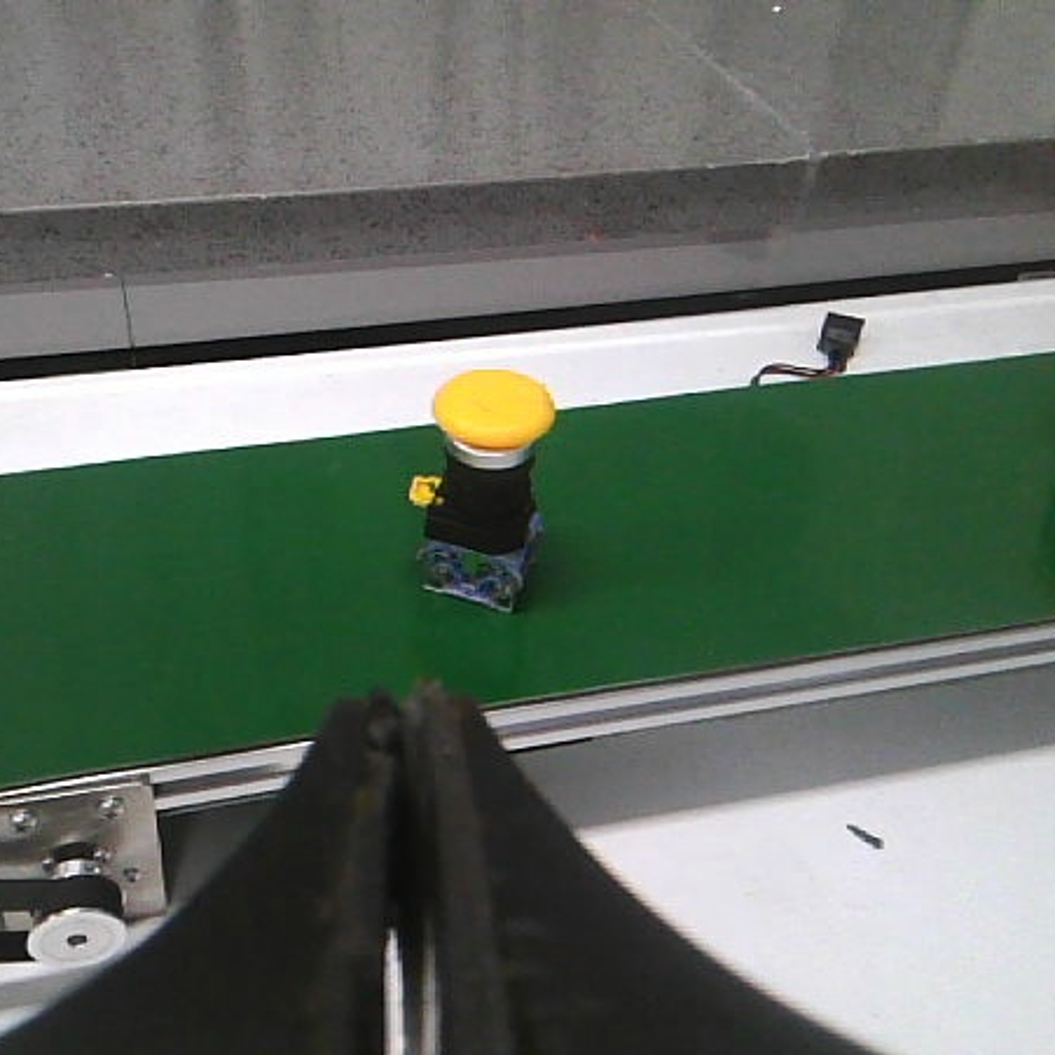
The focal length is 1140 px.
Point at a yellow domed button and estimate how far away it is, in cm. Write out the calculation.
Pixel: (494, 410)
Opposite edges: (433, 410), (553, 410)
Apparent size = 553 - 433 = 120 px
Real size: about 3.6 cm
Distance from the camera = focal length * real size / apparent size = 1140 * 3.6 / 120 = 34.2 cm
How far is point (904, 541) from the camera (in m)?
0.416
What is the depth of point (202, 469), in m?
0.440
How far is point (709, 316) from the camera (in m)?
0.677
